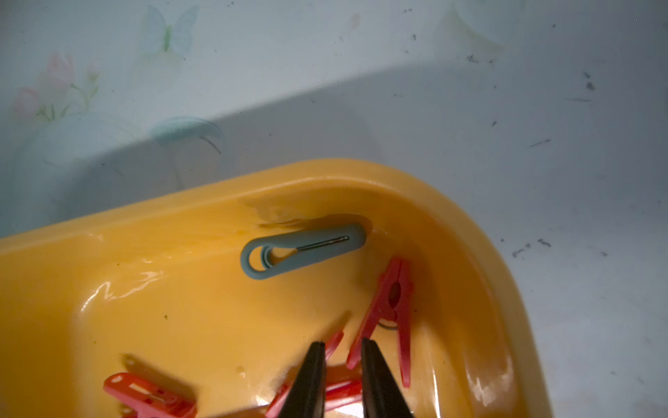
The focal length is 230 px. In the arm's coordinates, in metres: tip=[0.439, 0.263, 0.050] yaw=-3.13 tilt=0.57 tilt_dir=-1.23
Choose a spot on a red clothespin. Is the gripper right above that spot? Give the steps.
Red clothespin: at (344, 391)
Where the gripper would land: (338, 350)
Error right in the image: about -0.002 m
Error up in the image: about -0.033 m
Image right, in the arm's axes = (cos(yaw), sin(yaw)) = (cos(-3.13), sin(-3.13)) = (-1.000, -0.012)
Image up, in the arm's axes = (-sin(yaw), cos(yaw)) = (0.012, -1.000)
Move = error right * image right + error up * image up = -0.002 * (-1.000, -0.012) + (-0.033) * (0.012, -1.000) = (0.002, 0.033) m
Target = tip + move = (0.439, 0.263) + (0.002, 0.033) = (0.441, 0.296) m
Length of the move = sqrt(0.002^2 + 0.033^2) = 0.033 m
Lined up (within 0.02 m)? 0.033 >= 0.02, so no
